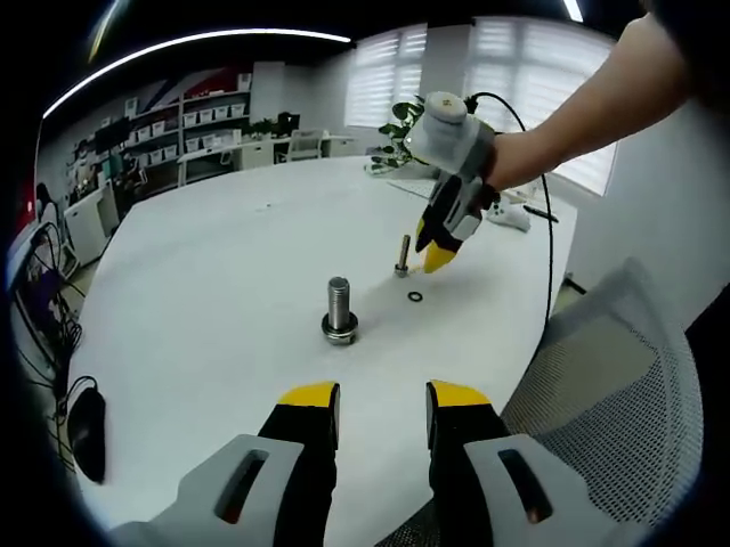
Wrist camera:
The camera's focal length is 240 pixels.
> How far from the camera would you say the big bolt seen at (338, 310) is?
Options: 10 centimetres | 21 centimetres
21 centimetres
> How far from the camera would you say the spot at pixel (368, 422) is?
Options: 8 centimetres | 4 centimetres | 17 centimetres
17 centimetres
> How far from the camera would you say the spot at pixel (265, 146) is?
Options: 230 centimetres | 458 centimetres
230 centimetres
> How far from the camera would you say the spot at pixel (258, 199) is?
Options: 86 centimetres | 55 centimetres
55 centimetres
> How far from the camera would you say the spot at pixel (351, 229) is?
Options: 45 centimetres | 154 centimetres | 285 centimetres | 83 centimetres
45 centimetres
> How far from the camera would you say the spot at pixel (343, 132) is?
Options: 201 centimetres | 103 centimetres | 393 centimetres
393 centimetres
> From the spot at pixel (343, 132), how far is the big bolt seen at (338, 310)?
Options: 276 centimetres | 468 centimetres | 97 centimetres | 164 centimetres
468 centimetres
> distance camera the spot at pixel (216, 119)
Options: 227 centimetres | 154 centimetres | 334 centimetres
334 centimetres
